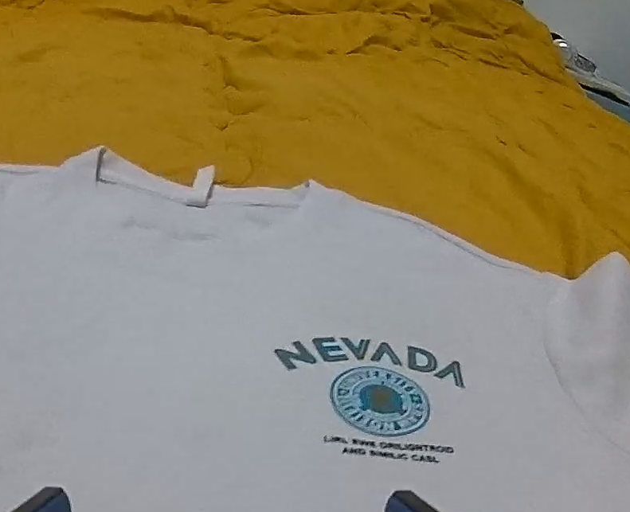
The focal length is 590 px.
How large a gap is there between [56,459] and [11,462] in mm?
19

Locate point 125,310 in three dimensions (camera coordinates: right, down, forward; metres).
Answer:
(-0.098, 0.027, 0.297)

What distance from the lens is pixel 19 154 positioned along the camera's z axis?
1.397 ft

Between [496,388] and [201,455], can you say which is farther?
[496,388]

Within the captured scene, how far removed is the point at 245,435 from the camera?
0.243 metres

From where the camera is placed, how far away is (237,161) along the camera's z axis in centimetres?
46.9

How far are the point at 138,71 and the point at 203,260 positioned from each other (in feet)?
1.316

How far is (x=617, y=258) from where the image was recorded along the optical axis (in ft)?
1.271

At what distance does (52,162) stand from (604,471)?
421mm

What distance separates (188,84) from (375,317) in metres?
0.403

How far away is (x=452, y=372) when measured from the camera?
12.14 inches

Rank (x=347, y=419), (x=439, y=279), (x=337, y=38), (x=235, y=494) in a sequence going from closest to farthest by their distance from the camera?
(x=235, y=494)
(x=347, y=419)
(x=439, y=279)
(x=337, y=38)

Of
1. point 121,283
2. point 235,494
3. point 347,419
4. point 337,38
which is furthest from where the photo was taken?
point 337,38

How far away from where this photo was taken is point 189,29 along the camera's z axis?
90.8 cm

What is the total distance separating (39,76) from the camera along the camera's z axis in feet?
1.967

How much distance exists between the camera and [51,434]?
218mm

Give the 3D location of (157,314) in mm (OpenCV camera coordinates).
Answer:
(-82, 29, 300)

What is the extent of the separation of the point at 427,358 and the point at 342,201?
0.162 m

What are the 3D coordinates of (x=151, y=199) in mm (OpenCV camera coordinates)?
(-111, -41, 399)

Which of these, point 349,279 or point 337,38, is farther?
point 337,38

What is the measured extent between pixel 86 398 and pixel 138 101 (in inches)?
15.36

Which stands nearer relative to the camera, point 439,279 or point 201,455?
point 201,455

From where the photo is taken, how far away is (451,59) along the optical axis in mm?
1038
